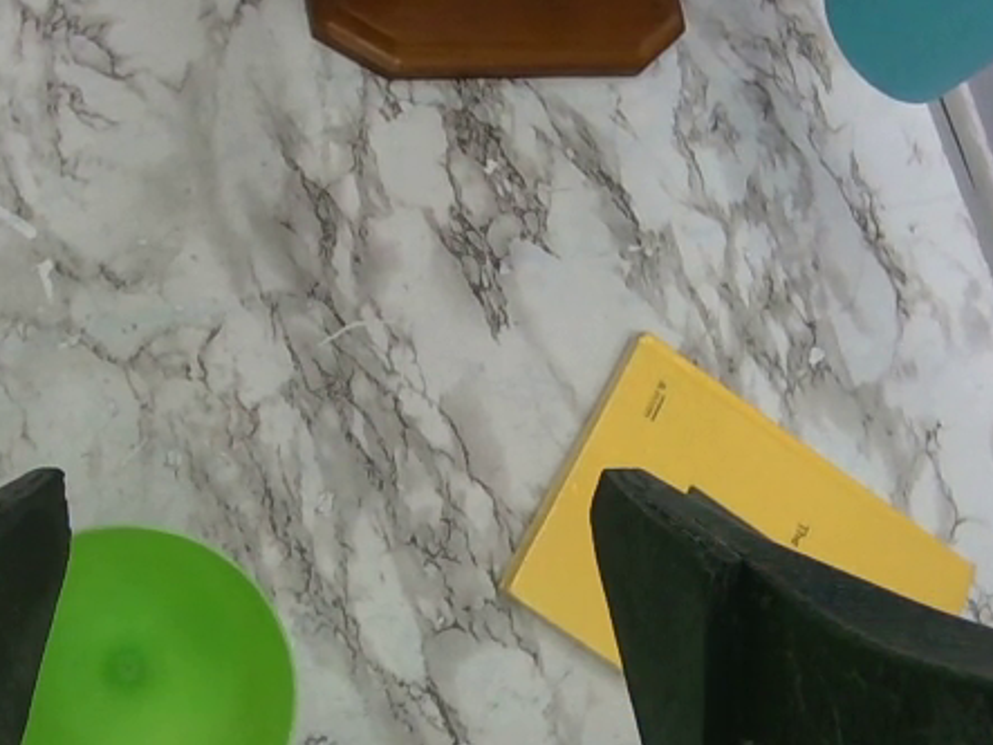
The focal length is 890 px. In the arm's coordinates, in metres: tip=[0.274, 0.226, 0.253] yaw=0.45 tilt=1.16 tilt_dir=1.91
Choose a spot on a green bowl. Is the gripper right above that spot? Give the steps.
Green bowl: pixel (160, 714)
Spot straight below the gripper: (205, 566)
Error right in the image ≈ -0.019 m
Error up in the image ≈ -0.052 m
Image right, in the arm's axes = (cos(yaw), sin(yaw)) = (cos(0.45), sin(0.45)) = (0.900, 0.435)
Image up, in the arm's axes = (-sin(yaw), cos(yaw)) = (-0.435, 0.900)
Move = error right × image right + error up × image up = -0.019 × (0.900, 0.435) + (-0.052) × (-0.435, 0.900) = (0.006, -0.055) m
Target = tip + move = (0.274, 0.226) + (0.006, -0.055) = (0.280, 0.171) m
Length of the move = √(0.006² + (-0.055)²) = 0.055 m
Lined up (within 0.02 m)? 0.055 ≥ 0.02, so no
